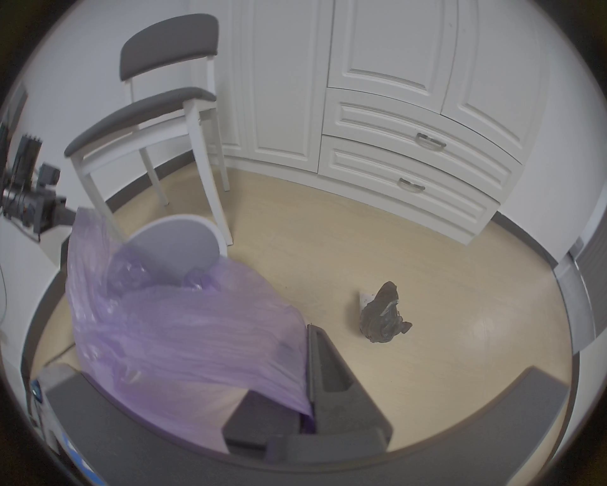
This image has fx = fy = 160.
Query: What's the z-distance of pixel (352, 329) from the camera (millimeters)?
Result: 359 mm.
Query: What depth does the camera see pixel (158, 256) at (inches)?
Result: 9.9 in.
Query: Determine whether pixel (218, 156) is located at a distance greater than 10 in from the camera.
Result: Yep.
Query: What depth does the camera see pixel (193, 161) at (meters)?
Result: 1.019 m.
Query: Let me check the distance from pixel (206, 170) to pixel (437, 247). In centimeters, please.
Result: 83.8 cm.
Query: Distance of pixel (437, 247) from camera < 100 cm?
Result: Yep.
